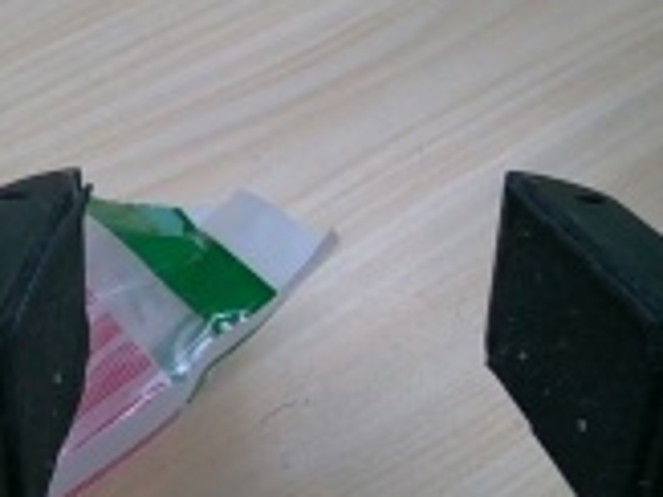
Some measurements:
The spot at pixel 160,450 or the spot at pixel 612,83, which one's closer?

The spot at pixel 160,450

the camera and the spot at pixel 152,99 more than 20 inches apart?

No

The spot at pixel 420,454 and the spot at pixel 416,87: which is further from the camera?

The spot at pixel 416,87

